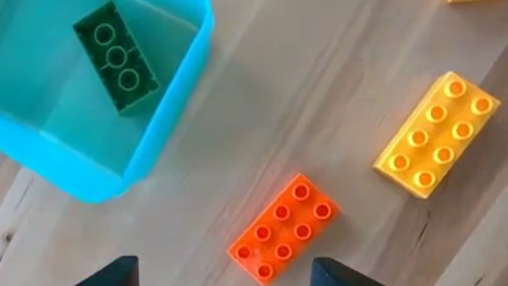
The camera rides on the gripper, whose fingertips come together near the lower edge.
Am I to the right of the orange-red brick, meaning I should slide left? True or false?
false

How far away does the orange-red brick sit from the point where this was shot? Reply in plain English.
The distance from the camera to the orange-red brick is 0.261 metres.

